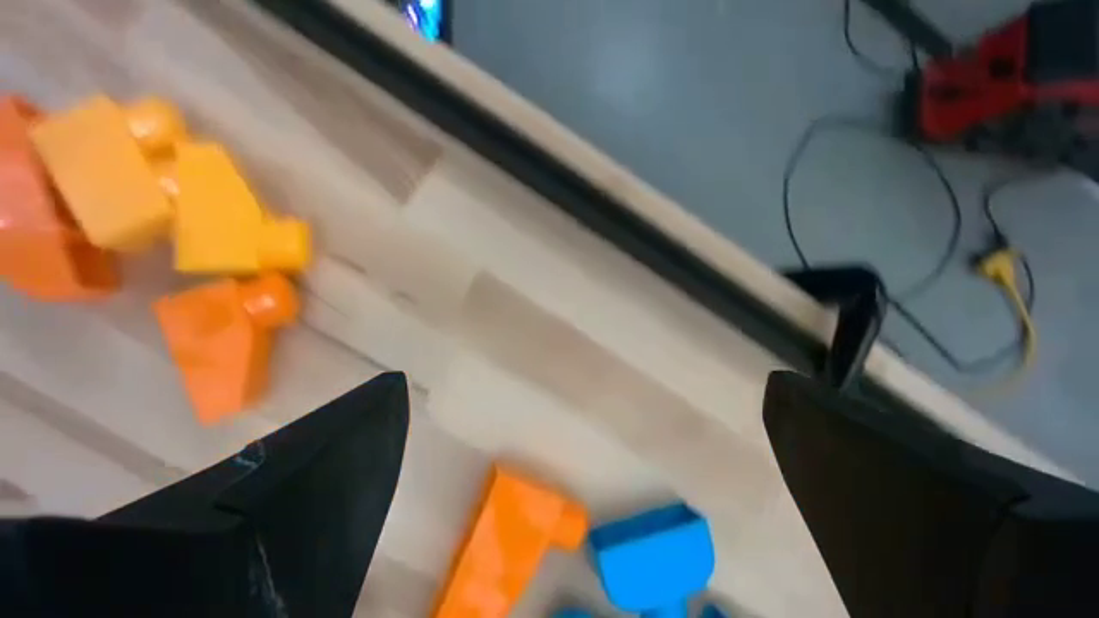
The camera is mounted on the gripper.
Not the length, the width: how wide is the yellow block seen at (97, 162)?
4.1 centimeters
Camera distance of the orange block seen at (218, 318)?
26.5 centimeters
